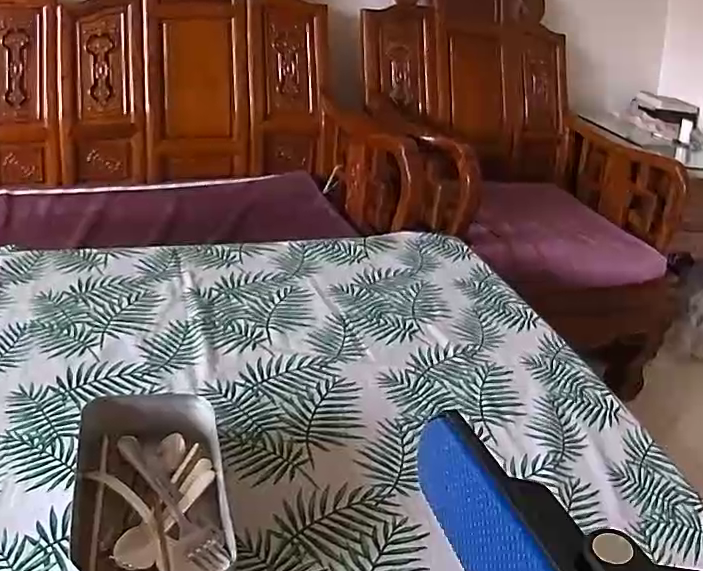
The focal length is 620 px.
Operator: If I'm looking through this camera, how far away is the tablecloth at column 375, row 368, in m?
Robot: 0.734 m
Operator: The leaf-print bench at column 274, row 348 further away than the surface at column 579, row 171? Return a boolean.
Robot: False
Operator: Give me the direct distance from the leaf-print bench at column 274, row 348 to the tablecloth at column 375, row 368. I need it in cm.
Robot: 12.4 cm
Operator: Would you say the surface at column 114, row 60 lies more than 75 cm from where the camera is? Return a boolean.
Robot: True
